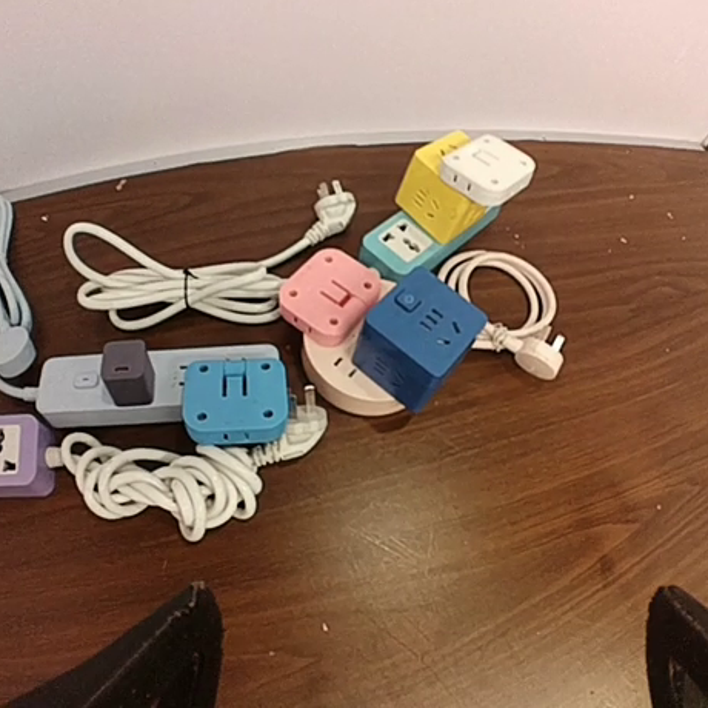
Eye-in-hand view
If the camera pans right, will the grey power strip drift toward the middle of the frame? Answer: no
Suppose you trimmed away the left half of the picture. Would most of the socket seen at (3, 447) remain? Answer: no
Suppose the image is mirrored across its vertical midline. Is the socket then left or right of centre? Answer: right
